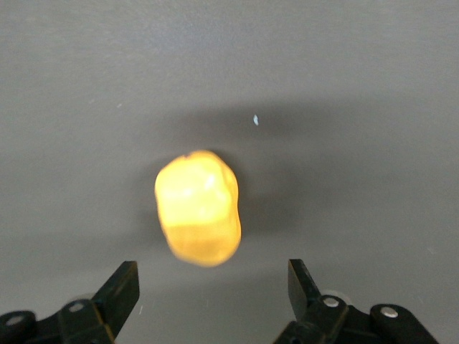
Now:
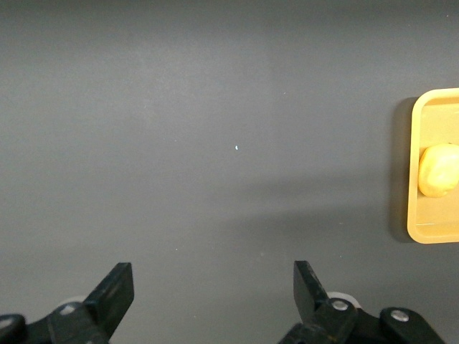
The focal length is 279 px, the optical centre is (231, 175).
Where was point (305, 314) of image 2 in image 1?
on the gripper
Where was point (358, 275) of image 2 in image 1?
[443, 324]
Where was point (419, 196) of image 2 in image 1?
out of view
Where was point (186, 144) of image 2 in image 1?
[146, 114]
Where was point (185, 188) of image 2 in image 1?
[149, 206]
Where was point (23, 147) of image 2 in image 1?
out of view
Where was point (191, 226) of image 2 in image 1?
[167, 271]
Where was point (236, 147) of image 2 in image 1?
[255, 119]
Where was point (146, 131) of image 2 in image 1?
[47, 84]
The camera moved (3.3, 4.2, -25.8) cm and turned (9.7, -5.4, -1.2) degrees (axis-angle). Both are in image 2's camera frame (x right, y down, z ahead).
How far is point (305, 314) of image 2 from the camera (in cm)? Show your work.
Same point in image 1: it moves with the camera, so can't triangulate
Depth ≈ 12.6 cm
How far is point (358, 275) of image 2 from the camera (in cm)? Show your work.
Same point in image 1: (443, 324)
Lens distortion: small
With the camera's turn undone = (443, 324) rotated by (-9.7, 5.4, 1.2) degrees = (515, 415)
Parallax in x = 515 − 358 = 157 px
Pixels from centre = 515 − 231 = 284 px
Depth = (focal length × move right − pixels from centre × move ahead) / parallax = (279 × 3.3 − 284 × (-25.8)) / 157 = (920.7 − (-7327.2)) / 157 = 8247.9 / 157 = 52.5 cm
